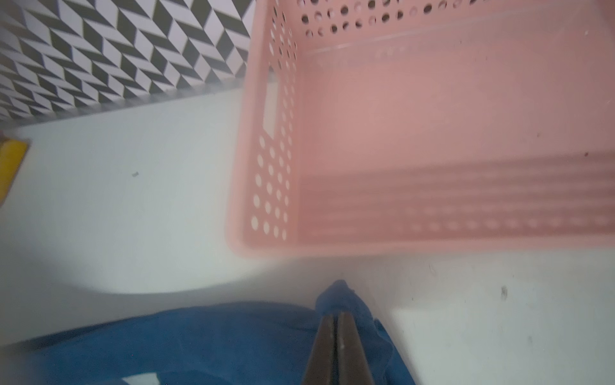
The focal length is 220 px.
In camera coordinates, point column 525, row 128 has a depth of 19.5 cm.
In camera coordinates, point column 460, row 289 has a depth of 17.4 cm.
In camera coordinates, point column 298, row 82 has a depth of 24.7 cm.
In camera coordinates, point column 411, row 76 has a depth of 23.0 cm.
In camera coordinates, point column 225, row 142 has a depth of 26.6 cm.
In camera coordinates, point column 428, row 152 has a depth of 20.8 cm.
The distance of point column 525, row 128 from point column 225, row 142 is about 31.0 cm.
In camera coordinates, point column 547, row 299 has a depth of 16.2 cm.
